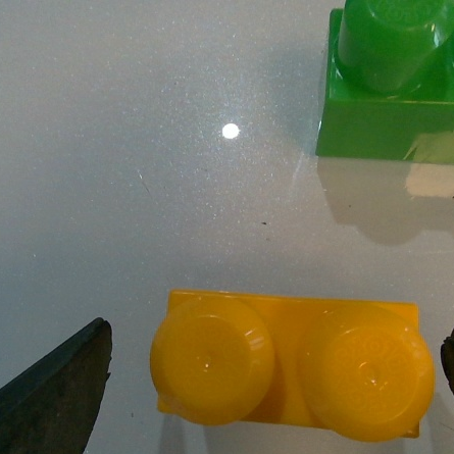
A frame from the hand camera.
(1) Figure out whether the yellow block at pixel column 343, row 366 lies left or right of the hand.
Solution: right
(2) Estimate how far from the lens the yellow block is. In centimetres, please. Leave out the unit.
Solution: 7.7
